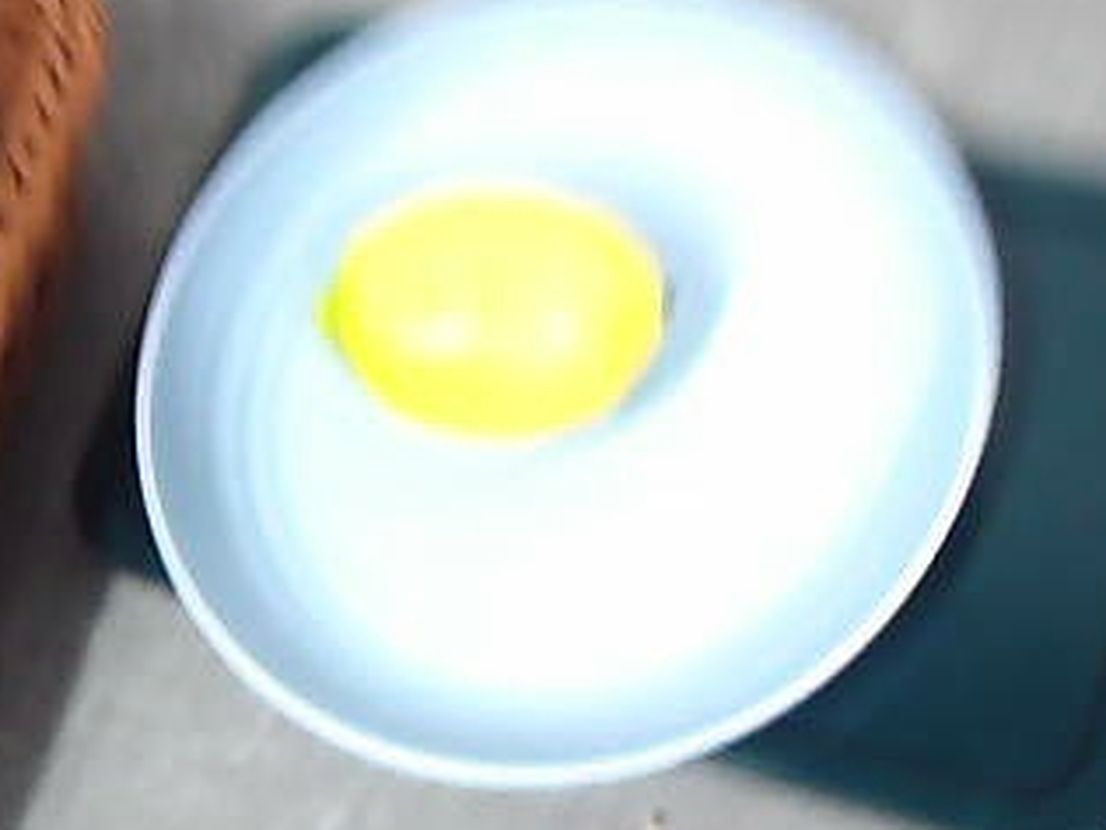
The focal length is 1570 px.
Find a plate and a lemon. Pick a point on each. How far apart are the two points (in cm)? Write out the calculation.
Plate: pixel (579, 607), depth ≈ 36.1 cm
Lemon: pixel (495, 309), depth ≈ 33.0 cm
Difference across the image ≈ 6.5 cm
Depth difference = 36.1 - 33.0 = 3.1 cm
Straight-line distance = √(difference across the image² + depth difference²) = √(6.5² + 3.1²) = 7.2 cm
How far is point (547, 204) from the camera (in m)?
0.335
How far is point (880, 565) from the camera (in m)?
0.337
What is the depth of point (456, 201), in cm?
33.5
